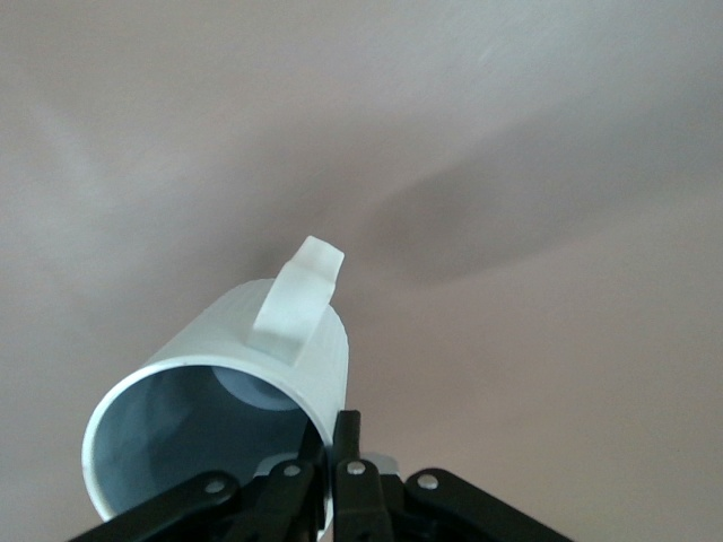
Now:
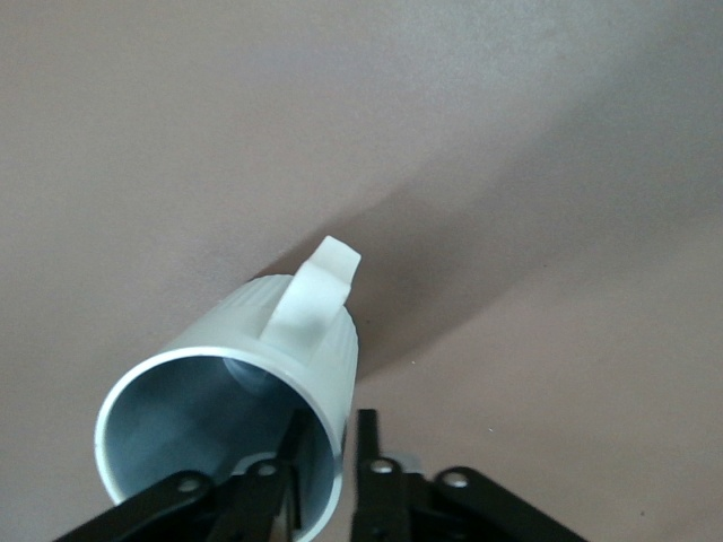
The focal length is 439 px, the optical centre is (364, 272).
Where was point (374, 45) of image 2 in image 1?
[168, 234]
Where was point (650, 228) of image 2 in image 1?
hidden
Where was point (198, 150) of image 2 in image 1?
[59, 249]
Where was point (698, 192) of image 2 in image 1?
hidden
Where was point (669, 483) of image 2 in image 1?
hidden
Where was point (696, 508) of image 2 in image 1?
hidden
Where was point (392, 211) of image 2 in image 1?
[166, 316]
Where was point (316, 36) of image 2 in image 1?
[137, 218]
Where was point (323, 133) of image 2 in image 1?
[133, 266]
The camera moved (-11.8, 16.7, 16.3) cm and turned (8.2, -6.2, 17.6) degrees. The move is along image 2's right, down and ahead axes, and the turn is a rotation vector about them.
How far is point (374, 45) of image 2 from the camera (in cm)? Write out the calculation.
In image 1: (168, 234)
Lens distortion: small
Without the rotation = (168, 234) rotated by (-8.2, 6.2, -17.6) degrees = (228, 348)
Disparity in y = 348 - 45 = 303 px
Pixels from centre = 348 - 272 = 76 px
Depth = (focal length * move down - pixels from centre * move ahead) / disparity = (439 * 16.7 - 76 * 16.3) / 303 = (7331.3 - 1238.8) / 303 = 6092.5 / 303 = 20.1 cm
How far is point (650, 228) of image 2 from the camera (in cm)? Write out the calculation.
In image 1: hidden, so can't triangulate
Estimated depth ~ 21.1 cm
